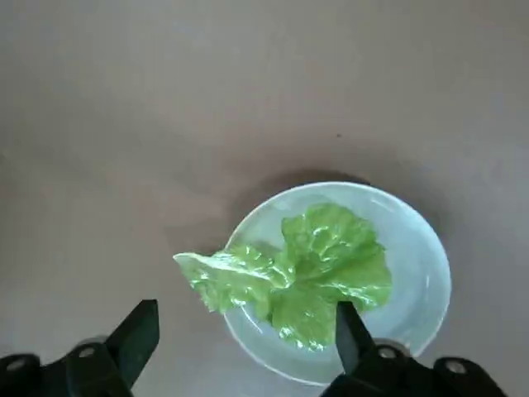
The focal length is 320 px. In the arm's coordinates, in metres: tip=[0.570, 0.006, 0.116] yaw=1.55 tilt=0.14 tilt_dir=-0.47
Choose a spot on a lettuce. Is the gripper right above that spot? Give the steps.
Lettuce: pixel (306, 268)
Where the gripper would land: (265, 233)
Offset right in the image ≈ 0.034 m
Offset up in the image ≈ -0.028 m
Image right, in the arm's axes = (cos(yaw), sin(yaw)) = (cos(1.55), sin(1.55)) = (0.021, 1.000)
Image up, in the arm's axes = (-sin(yaw), cos(yaw)) = (-1.000, 0.021)
Move = offset right × image right + offset up × image up = 0.034 × (0.021, 1.000) + (-0.028) × (-1.000, 0.021) = (0.029, 0.033) m
New position = tip + move = (0.570, 0.006) + (0.029, 0.033) = (0.599, 0.039) m
Distance to move = √(0.029² + 0.033²) = 0.044 m
Lined up (within 0.02 m)? 0.044 ≥ 0.02, so no
